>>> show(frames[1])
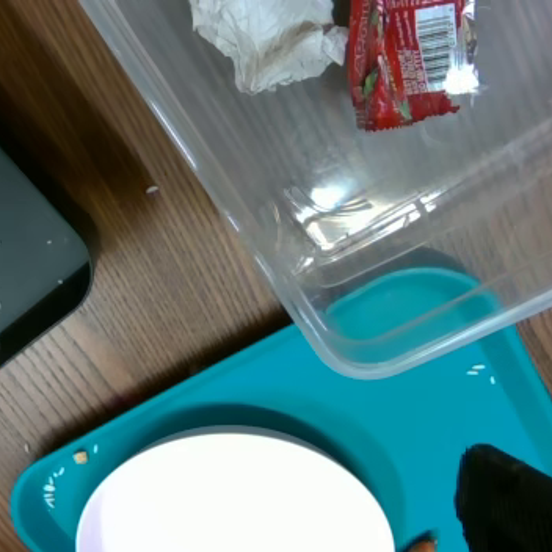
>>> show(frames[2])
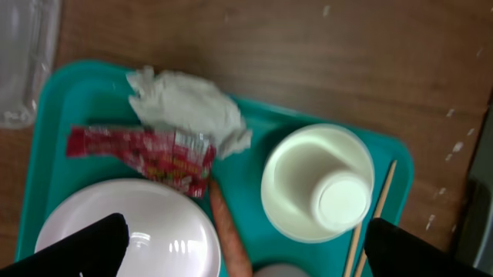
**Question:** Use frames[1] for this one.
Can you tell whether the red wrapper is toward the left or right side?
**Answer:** right

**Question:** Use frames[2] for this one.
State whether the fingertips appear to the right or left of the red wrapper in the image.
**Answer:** right

